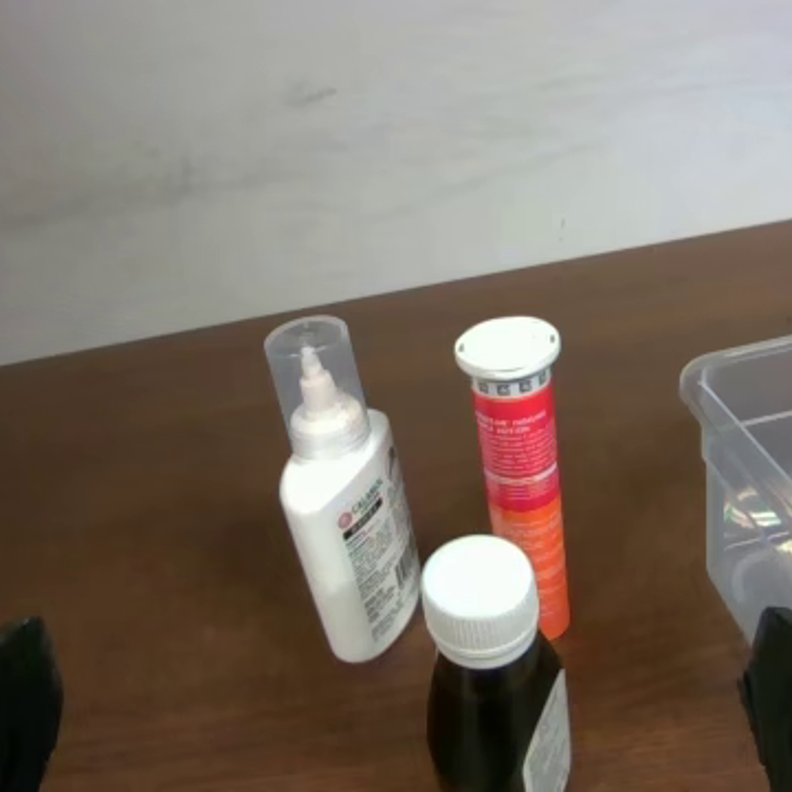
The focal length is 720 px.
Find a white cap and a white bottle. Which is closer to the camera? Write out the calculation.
White cap: pixel (478, 573), depth ~ 18.4 cm
White bottle: pixel (342, 482), depth ~ 25.4 cm
Comparison: 18.4 < 25.4
Closer to the camera: white cap
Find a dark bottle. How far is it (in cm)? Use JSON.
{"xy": [498, 705], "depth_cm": 18.3}
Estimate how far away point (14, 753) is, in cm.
8.5
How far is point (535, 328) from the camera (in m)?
0.235
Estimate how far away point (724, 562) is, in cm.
28.1
